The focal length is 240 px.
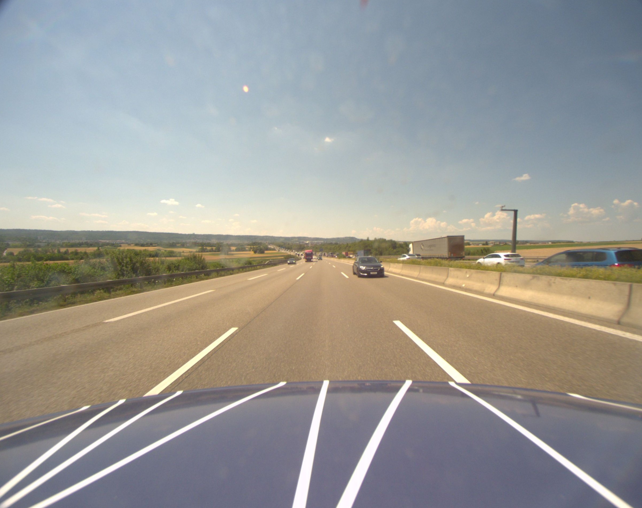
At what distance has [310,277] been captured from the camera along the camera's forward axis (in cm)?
1914

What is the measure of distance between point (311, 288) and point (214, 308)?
17.0ft

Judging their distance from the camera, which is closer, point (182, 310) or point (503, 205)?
point (182, 310)

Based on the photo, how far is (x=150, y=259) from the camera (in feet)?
66.0

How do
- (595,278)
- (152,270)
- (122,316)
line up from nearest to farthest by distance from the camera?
(595,278), (122,316), (152,270)

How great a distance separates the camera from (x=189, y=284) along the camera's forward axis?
1708 centimetres

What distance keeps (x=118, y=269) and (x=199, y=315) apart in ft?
44.3

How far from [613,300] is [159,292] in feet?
56.4

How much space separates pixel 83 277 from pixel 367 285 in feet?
51.1

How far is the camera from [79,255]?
627 inches

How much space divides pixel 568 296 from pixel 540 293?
719 millimetres

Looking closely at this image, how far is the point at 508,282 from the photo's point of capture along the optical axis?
302 inches

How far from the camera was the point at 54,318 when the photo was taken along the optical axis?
7.95 meters

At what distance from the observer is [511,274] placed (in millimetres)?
8903

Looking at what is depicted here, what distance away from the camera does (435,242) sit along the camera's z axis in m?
39.0

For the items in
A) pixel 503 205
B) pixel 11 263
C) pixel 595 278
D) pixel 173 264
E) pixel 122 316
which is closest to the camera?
pixel 595 278

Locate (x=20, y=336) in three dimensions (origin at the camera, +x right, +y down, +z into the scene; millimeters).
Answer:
(-7303, 2010, 6079)

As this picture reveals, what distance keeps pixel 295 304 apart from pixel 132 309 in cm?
594

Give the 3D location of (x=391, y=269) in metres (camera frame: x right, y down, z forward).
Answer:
(6.23, 1.41, 21.39)

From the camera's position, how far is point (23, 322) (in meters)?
7.53

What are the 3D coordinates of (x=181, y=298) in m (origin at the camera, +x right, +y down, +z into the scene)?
(-6.31, 2.01, 11.20)

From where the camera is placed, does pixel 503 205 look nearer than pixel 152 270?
No

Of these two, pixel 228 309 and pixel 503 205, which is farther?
pixel 503 205
